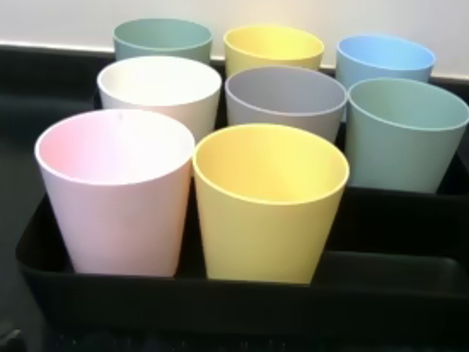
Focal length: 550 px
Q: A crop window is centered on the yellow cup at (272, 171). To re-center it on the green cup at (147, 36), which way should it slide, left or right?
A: Left.
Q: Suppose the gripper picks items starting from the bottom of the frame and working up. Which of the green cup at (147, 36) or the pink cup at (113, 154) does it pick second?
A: The green cup.
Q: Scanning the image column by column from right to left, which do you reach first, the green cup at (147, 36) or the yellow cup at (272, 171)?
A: The yellow cup.
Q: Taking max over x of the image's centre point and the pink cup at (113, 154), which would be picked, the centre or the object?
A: The centre.
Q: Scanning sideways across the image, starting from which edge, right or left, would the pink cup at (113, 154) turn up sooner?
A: Left.
